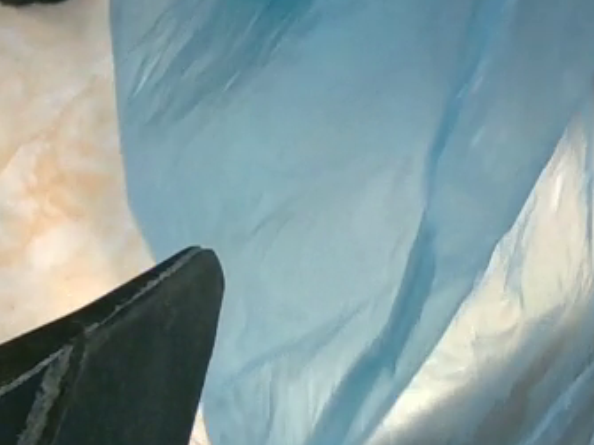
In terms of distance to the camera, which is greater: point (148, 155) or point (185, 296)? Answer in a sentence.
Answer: Of the two, point (148, 155) and point (185, 296), the farther is point (148, 155).
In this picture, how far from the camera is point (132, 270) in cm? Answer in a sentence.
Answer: The camera's distance to point (132, 270) comes out to 46.0 centimetres.
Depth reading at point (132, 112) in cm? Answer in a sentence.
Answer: The camera is separated from point (132, 112) by 46.0 centimetres.
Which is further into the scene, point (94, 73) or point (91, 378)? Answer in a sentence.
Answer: In this photo, of point (94, 73) and point (91, 378), the more distant one is point (94, 73).
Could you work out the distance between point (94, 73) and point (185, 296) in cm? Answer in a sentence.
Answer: The direct distance between point (94, 73) and point (185, 296) works out to 37.4 centimetres.
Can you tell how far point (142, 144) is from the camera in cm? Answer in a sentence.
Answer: The distance between the lens and point (142, 144) is 46.0 centimetres.
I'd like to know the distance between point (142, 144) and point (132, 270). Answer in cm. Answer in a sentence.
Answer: Taking depth into account, point (142, 144) and point (132, 270) are 7.2 centimetres apart.
